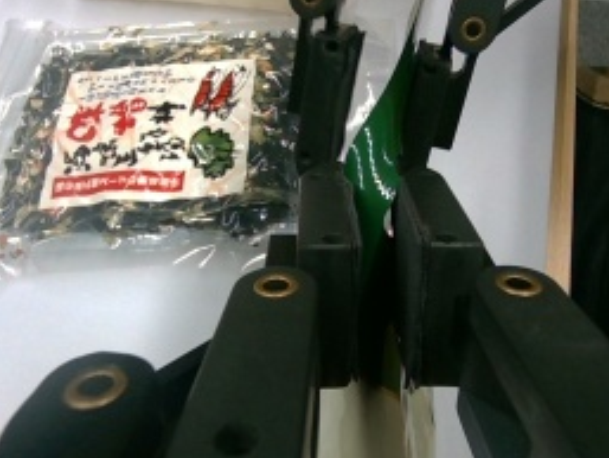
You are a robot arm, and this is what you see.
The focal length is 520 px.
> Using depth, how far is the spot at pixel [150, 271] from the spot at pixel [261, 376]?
Measured point to point, the spot at pixel [150, 271] and the spot at pixel [261, 376] are 23.6 centimeters apart.
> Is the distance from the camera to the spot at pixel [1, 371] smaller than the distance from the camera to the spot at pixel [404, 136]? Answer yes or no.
No.
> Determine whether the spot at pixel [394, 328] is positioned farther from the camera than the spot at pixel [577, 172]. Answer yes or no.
No.
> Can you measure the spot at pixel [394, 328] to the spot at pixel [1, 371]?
The straight-line distance between the spot at pixel [394, 328] and the spot at pixel [1, 371] is 24.9 centimeters.
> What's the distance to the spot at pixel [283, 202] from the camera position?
From the lens, the spot at pixel [283, 202] is about 27.4 centimeters away.
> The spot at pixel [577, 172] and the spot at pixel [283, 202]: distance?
The distance separating the spot at pixel [577, 172] and the spot at pixel [283, 202] is roughly 20.1 centimeters.
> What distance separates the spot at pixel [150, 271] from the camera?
The picture puts the spot at pixel [150, 271] at a depth of 28.4 centimeters.
